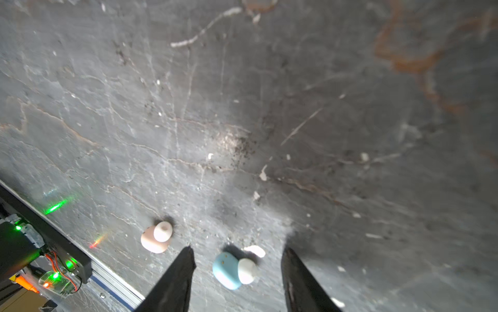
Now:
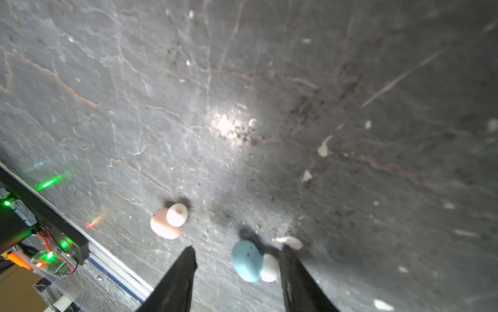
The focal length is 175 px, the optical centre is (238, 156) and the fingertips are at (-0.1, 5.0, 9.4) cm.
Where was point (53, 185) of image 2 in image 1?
[59, 209]
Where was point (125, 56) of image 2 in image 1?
[114, 108]
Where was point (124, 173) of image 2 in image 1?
[119, 197]
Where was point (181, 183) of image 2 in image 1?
[164, 204]
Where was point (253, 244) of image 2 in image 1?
[228, 253]
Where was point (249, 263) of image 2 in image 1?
[226, 271]
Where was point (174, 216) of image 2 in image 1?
[160, 232]
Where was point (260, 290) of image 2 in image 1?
[241, 296]
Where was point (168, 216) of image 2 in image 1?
[155, 233]
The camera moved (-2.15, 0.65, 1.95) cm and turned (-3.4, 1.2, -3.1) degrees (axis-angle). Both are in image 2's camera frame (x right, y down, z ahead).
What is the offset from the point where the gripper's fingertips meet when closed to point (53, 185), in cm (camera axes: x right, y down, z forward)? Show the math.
Match in image 1: (59, 209)
Lens distortion: small
With the camera's turn undone = (59, 209) rotated by (3.4, -1.2, 3.1) degrees = (52, 189)
Disparity in y = 189 - 185 = 4 px, too small to triangulate
Estimated depth: about 18.1 cm
Right of the camera: about -19.2 cm
Down from the camera: about 2.8 cm
Offset = (right, down, depth) - fingertips = (-19.2, 2.8, 18.1) - (-0.1, 5.0, 9.4) = (-19.1, -2.2, 8.7) cm
Between the fingers? no
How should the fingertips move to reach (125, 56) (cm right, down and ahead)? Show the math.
Match in image 1: (114, 108)
Lens distortion: small
With the camera's turn undone = (114, 108) rotated by (3.4, -1.2, 3.1) degrees = (109, 89)
Disparity in y = 89 - 56 = 33 px
Pixels from centre = 89 - 156 = -67 px
Depth = (focal length * move down - pixels from centre * move ahead) / disparity = (175 * 0.65 - (-67) * 1.95) / 33 = (113.75 - (-130.65)) / 33 = 244.4 / 33 = 7.4 cm
Right of the camera: about -4.8 cm
Down from the camera: about -4.0 cm
Offset = (right, down, depth) - fingertips = (-4.8, -4.0, 7.4) - (-0.1, 5.0, 9.4) = (-4.7, -9.0, -2.0) cm
Between the fingers? no
